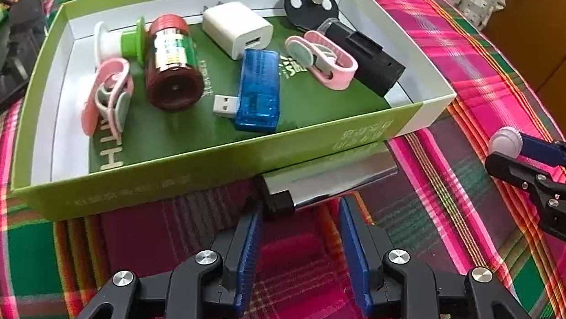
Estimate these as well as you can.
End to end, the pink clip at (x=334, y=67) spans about 49 mm.
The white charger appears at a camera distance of 168 mm.
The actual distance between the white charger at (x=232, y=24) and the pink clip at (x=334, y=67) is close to 71 mm.
